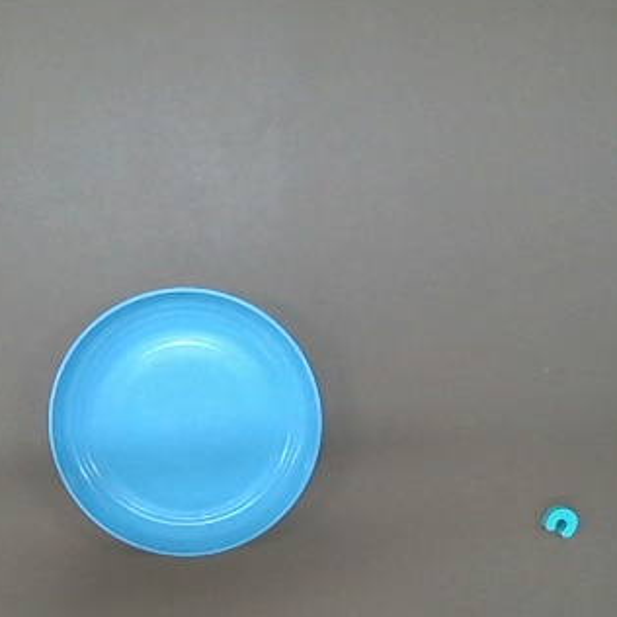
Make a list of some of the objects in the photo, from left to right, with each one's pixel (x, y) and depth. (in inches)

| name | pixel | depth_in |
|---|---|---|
| blue plate | [184, 422] | 22.3 |
| blue plastic letter | [561, 520] | 23.2 |

